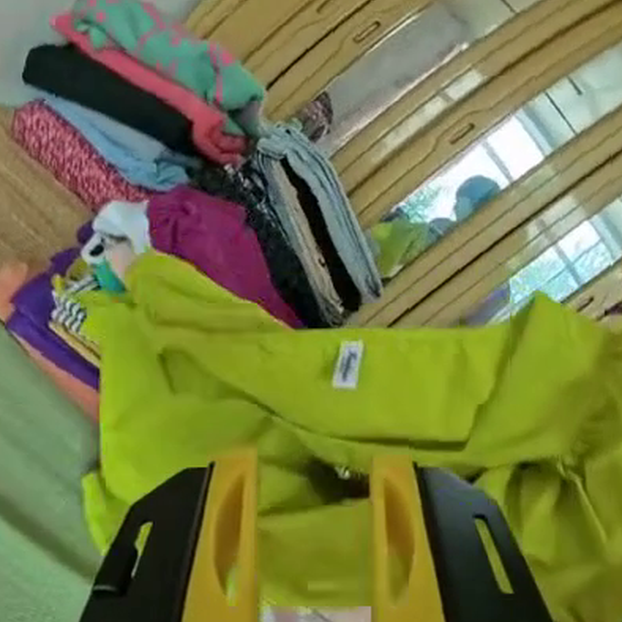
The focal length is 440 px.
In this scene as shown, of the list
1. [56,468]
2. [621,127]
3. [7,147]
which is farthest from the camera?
[621,127]

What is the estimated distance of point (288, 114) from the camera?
4.561ft

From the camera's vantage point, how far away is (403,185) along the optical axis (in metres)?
1.45

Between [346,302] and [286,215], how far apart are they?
0.796 ft

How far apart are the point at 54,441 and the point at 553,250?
1566mm

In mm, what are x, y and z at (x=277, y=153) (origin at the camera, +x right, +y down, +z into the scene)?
(-73, -354, 999)

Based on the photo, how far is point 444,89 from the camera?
53.68 inches

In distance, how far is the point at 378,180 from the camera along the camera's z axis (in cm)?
145.4

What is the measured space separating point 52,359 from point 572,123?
1631 millimetres

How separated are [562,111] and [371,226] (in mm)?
781

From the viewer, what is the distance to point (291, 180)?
1035mm

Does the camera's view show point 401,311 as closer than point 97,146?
No

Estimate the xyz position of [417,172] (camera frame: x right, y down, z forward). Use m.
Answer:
(0.334, -0.459, 1.437)

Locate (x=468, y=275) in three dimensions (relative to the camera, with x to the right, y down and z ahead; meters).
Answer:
(0.534, -0.143, 1.518)

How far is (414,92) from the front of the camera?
1.38 m

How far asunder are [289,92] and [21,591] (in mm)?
1435

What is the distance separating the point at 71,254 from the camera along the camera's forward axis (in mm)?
667

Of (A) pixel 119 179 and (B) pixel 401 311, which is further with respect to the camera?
(B) pixel 401 311

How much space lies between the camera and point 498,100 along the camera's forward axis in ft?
4.44

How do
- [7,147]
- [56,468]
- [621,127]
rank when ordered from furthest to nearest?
1. [621,127]
2. [7,147]
3. [56,468]

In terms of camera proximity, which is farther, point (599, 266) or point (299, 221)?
point (599, 266)

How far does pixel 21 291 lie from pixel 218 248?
273 mm

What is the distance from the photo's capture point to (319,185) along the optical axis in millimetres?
1001
